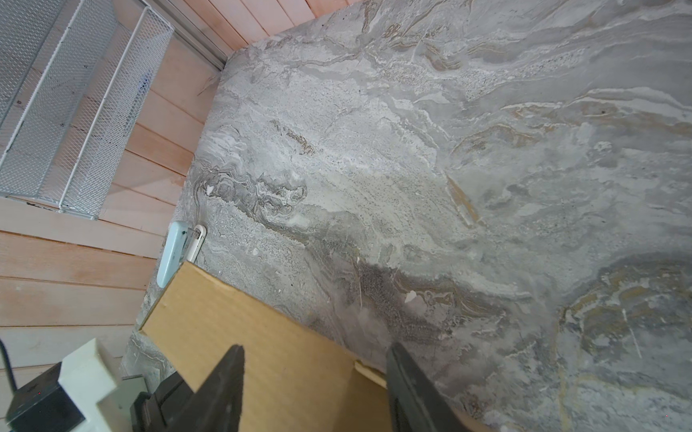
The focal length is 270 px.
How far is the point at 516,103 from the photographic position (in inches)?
10.31

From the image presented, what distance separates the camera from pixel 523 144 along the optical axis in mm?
250

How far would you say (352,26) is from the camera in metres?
0.40

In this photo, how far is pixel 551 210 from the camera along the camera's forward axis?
0.749 feet

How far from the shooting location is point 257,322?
137mm

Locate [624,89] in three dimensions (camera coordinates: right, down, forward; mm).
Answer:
(212, -91, 228)

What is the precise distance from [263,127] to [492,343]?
413 mm

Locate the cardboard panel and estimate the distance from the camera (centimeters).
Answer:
(281, 344), 12.7 centimeters

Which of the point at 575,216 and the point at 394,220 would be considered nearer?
the point at 575,216

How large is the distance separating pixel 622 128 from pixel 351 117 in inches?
9.72

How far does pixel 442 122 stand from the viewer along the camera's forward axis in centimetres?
29.2

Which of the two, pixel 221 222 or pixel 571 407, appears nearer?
pixel 571 407

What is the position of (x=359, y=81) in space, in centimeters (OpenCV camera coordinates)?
(1.6, -17.3, 36.5)

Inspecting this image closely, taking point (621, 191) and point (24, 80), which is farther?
point (24, 80)

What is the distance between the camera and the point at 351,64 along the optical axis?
1.253 ft

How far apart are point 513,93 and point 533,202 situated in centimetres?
10.1

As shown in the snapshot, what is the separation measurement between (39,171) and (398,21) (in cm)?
57.9

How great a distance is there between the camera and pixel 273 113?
441 millimetres
